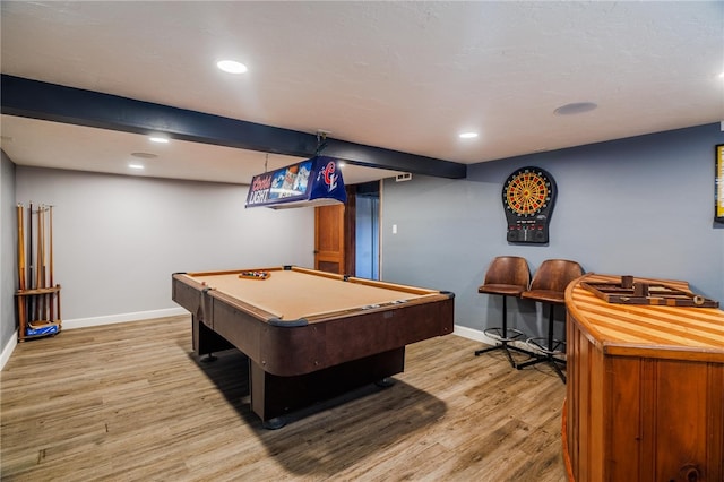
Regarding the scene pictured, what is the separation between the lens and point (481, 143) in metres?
3.37

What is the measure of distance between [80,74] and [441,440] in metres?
3.04

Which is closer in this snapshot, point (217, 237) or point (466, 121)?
point (466, 121)

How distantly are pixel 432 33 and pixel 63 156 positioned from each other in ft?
14.5

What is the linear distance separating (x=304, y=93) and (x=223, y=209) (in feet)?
14.7

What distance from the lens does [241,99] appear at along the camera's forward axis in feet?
7.45

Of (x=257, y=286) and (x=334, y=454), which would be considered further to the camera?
(x=257, y=286)

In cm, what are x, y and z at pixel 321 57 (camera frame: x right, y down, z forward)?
(-20, -90, 172)

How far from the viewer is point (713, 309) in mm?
1702

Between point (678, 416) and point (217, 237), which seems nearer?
point (678, 416)

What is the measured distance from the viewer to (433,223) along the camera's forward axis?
16.1 ft

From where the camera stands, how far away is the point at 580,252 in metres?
3.54

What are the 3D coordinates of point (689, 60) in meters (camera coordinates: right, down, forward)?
(1.60, -0.88, 1.72)

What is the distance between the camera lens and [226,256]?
6176 mm

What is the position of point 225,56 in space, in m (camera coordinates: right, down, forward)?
(-0.66, -0.89, 1.71)

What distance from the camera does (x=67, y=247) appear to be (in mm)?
4863

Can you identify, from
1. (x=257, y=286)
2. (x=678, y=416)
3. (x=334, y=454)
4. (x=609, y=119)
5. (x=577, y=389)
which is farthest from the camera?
(x=257, y=286)

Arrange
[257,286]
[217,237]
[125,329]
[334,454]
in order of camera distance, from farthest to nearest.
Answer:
[217,237] > [125,329] > [257,286] > [334,454]

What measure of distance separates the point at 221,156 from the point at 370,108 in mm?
2276

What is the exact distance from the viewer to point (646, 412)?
3.89ft

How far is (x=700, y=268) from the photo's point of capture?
112 inches

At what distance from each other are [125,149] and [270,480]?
3454 mm

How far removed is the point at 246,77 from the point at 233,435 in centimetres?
226
